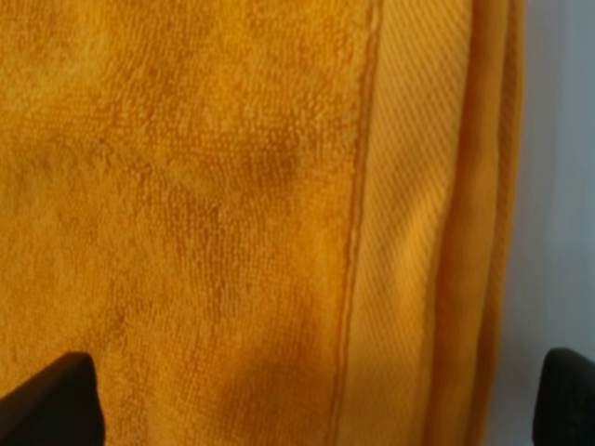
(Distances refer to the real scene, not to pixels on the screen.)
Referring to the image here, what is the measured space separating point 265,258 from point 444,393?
4.9 cm

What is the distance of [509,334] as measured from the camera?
0.410ft

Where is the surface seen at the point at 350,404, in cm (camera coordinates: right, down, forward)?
(1.1, 3.9, 12.4)

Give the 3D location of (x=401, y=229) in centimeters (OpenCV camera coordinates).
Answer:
(2.0, 0.1, 11.1)

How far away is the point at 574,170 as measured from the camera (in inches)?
4.47

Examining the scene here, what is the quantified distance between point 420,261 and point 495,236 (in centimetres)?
1.9

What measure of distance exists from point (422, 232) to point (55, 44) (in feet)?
0.33

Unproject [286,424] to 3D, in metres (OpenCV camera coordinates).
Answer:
(-0.003, 0.048, 0.138)

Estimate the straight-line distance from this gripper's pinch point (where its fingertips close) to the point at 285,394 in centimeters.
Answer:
2.1

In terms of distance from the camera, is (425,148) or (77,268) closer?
(425,148)

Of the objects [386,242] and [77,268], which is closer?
[386,242]

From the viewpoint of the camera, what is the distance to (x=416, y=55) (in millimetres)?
103

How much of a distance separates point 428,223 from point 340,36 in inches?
1.59

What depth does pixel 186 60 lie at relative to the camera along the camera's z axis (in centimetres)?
12.8

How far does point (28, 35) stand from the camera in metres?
0.14

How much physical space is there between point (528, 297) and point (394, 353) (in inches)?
1.26

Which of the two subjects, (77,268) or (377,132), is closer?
(377,132)

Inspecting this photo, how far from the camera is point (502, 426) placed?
129 mm

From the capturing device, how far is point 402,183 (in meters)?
0.11

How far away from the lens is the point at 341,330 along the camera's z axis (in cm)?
12.2

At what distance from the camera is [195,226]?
0.14m

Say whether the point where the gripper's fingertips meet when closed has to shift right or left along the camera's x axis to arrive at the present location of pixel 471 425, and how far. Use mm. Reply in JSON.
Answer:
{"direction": "right", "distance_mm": 36}

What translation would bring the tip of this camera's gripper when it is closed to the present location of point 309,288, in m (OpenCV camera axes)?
(0.000, -0.016, 0.007)

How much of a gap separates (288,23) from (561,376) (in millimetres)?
91
